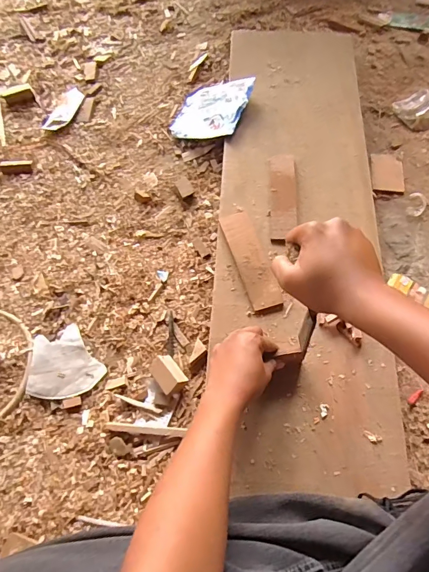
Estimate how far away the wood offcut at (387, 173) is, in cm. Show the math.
Edge pixels: (387, 154), (387, 193)
Real size: about 7.9 cm
Size in the image = 193 - 154 = 39 px
Focal length: about 400 px
Distance = focal length * real size / size in the image = 400 * 7.9 / 39 = 81.0 cm
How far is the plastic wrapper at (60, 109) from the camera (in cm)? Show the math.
Edge pixels: (76, 87), (47, 130)
Real size: about 11.9 cm
Size in the image = sqrt((76 - 47)^2 + (130 - 87)^2) = 52 px
Distance = focal length * real size / size in the image = 400 * 11.9 / 52 = 91.5 cm
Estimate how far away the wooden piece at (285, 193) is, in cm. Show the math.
Edge pixels: (282, 155), (283, 242)
Real size: about 15.6 cm
Size in the image = sqrt((283 - 282)^2 + (242 - 155)^2) = 87 px
Distance = focal length * real size / size in the image = 400 * 15.6 / 87 = 71.7 cm
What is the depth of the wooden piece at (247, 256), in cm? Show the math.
Edge pixels: (233, 213), (272, 311)
Real size: about 17.8 cm
Size in the image = sqrt((272 - 233)^2 + (311 - 213)^2) = 105 px
Distance = focal length * real size / size in the image = 400 * 17.8 / 105 = 67.8 cm
